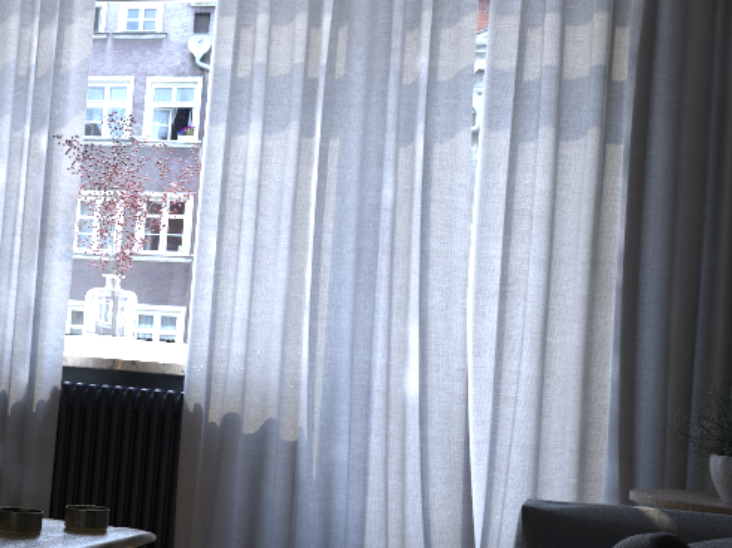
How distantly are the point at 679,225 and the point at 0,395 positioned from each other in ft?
7.29

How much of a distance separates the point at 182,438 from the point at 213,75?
46.7 inches

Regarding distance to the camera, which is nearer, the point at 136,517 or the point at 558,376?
the point at 558,376

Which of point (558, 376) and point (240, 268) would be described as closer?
point (558, 376)

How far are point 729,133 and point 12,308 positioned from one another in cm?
232

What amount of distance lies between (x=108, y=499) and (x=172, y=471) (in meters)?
0.23

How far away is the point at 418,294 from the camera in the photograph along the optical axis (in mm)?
4098

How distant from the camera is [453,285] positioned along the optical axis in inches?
160

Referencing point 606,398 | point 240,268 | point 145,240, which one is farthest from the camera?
point 145,240

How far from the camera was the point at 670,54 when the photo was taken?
4.04 metres

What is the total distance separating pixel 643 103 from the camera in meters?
3.99

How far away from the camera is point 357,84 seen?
166 inches

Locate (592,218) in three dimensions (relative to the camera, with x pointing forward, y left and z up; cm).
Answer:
(403, -67, 16)

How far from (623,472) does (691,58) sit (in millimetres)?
1225

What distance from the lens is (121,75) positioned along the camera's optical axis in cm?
478

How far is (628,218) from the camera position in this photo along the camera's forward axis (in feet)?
13.0

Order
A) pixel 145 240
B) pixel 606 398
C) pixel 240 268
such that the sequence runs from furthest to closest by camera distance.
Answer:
1. pixel 145 240
2. pixel 240 268
3. pixel 606 398

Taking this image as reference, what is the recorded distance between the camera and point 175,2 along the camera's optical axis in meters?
4.77

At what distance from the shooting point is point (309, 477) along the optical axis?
4.05 m

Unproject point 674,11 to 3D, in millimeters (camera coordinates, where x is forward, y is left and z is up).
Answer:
(4047, -906, 776)

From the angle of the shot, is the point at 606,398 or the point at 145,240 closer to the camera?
the point at 606,398

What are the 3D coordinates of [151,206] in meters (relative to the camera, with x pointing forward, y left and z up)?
(4.71, 0.77, 0.24)

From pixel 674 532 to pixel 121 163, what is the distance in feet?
8.75
